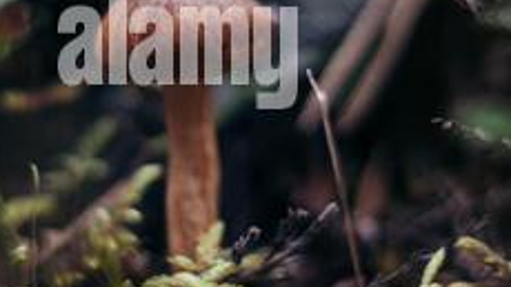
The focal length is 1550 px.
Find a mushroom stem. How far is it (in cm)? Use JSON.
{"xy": [192, 165], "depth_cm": 27.3}
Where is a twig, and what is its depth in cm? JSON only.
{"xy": [338, 179], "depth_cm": 26.2}
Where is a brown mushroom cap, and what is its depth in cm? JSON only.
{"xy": [174, 1], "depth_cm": 25.2}
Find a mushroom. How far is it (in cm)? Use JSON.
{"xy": [181, 94], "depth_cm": 26.9}
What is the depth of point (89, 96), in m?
0.288
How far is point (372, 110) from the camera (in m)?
0.280
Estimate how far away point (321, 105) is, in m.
0.273
